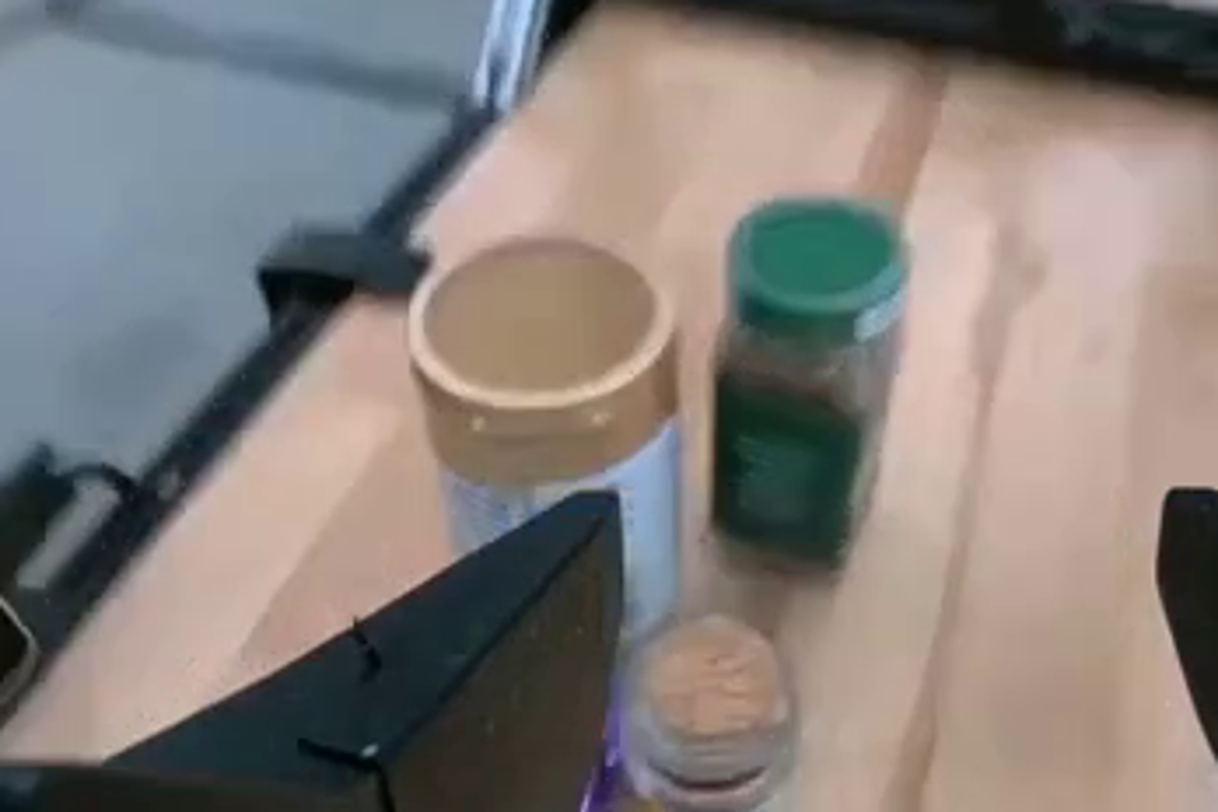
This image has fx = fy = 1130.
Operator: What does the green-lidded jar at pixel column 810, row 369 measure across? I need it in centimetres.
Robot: 4.3 cm or so.
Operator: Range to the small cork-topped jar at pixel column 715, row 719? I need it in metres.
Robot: 0.245 m.
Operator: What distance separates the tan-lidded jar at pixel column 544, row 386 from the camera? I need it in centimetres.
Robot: Looks like 25.4 cm.
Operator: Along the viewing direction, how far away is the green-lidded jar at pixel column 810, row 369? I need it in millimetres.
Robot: 276 mm from the camera.
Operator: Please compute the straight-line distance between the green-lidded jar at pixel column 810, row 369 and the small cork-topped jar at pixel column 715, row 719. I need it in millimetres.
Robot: Somewhere around 85 mm.
